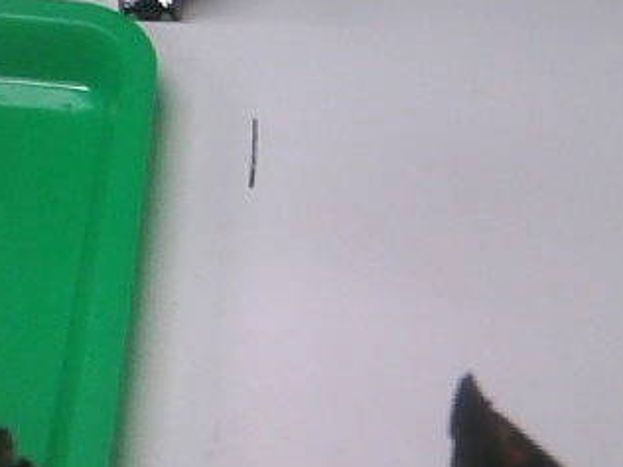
The depth of the surface at 107,300 is 33.8cm.
The depth of the surface at 554,101 is 45.7cm.
The depth of the surface at 207,288 is 37.7cm.
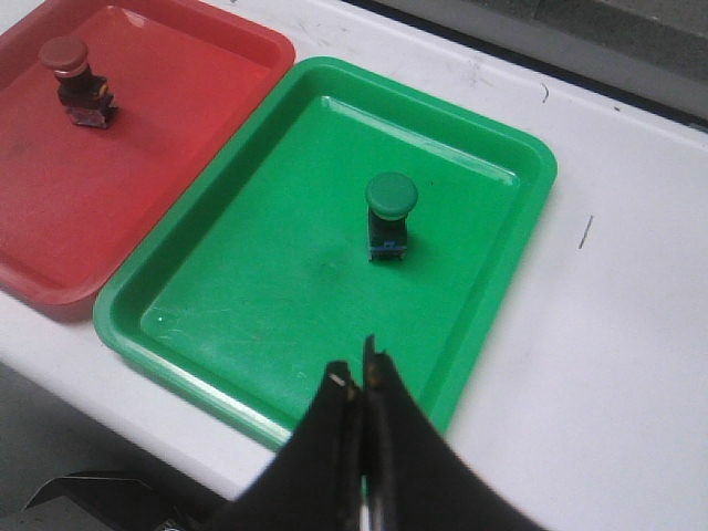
The depth of the surface at 86,301 is 39.7cm.
The depth of the surface at 25,143 is 49.2cm.
The depth of the surface at 137,228 is 42.3cm.
